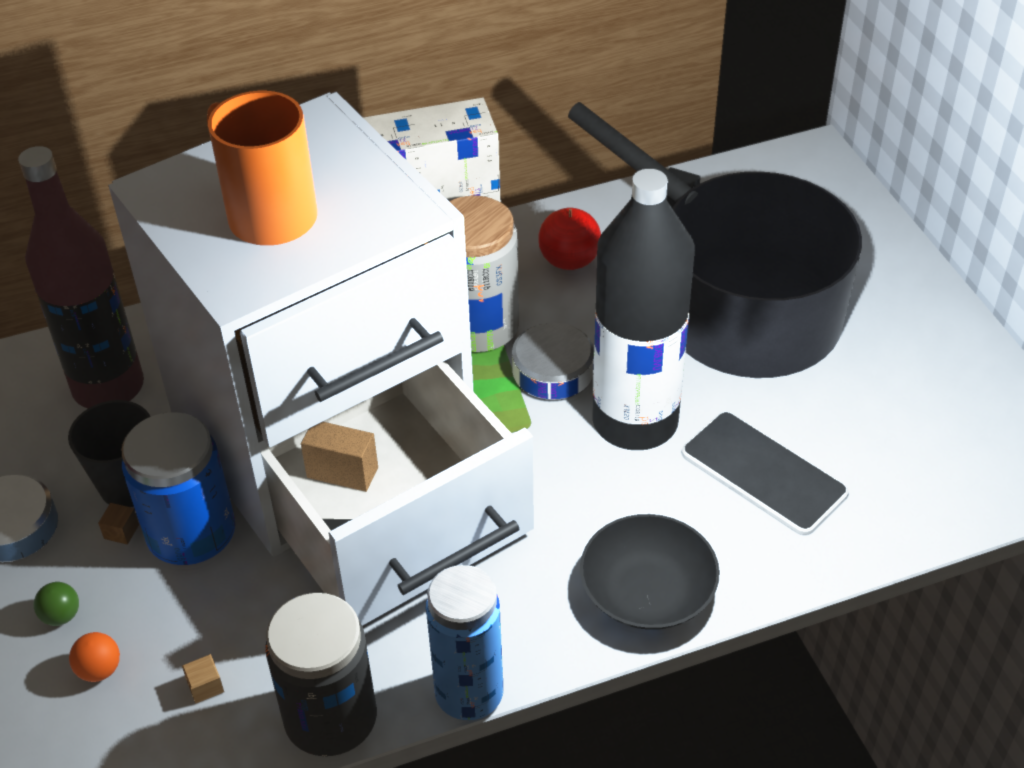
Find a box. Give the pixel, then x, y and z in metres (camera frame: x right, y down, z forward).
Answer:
(340, 455), at (-0.162, 0.068, 1.428)

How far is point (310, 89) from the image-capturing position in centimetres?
195.4

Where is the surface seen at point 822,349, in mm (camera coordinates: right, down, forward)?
(323, -36, 1572)

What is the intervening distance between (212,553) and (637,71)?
1036 mm

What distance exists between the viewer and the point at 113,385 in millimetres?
1539

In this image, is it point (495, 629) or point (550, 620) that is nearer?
point (495, 629)

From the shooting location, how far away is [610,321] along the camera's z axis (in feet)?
4.570

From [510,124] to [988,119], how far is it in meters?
0.760

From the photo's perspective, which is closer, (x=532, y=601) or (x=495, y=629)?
(x=495, y=629)

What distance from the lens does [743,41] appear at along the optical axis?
3564mm

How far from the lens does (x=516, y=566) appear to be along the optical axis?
4.638 ft

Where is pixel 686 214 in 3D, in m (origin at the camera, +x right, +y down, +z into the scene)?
(0.187, -0.182, 1.616)

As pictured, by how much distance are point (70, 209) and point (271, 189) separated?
0.954 ft

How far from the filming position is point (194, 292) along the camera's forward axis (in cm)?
122.7

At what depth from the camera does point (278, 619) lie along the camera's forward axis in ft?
3.991

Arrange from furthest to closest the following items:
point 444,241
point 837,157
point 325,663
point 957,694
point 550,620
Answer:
point 957,694, point 837,157, point 550,620, point 444,241, point 325,663

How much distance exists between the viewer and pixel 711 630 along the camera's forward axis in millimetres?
1361

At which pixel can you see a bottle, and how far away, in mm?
(78, 291), 1439 mm

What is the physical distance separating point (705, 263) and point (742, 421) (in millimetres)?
240
